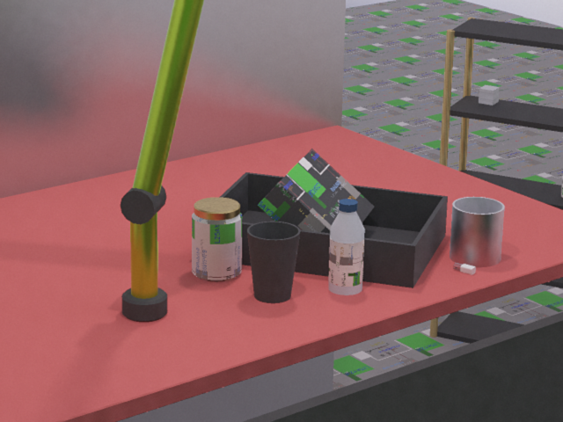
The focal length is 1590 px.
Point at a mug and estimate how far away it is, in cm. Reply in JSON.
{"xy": [477, 231], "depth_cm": 270.3}
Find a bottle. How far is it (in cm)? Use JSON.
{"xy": [347, 251], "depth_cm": 257.4}
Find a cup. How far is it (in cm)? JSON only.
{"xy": [273, 259], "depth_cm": 252.7}
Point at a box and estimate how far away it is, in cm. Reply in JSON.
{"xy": [311, 195], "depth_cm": 272.5}
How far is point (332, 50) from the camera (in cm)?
341.8
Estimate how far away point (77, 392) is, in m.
2.253
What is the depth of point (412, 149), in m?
6.252
